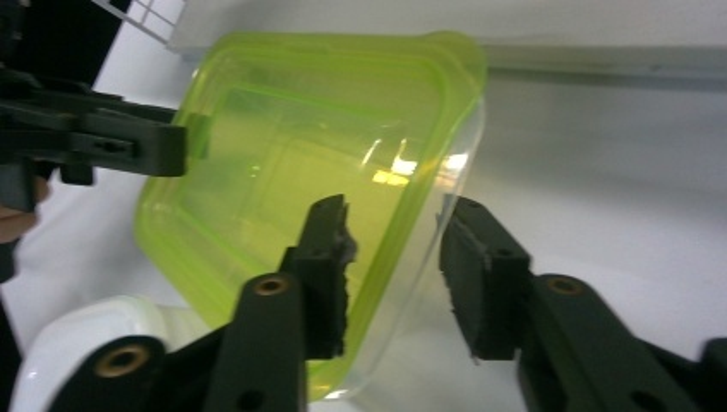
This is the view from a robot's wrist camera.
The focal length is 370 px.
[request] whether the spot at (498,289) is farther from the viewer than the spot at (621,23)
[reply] Nope.
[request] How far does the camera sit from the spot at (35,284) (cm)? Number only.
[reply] 37.7
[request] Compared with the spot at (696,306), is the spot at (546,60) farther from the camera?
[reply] Yep.
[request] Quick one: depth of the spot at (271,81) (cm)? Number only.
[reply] 17.6
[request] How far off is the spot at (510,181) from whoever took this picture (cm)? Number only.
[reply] 13.5
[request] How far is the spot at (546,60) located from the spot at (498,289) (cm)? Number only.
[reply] 9.6
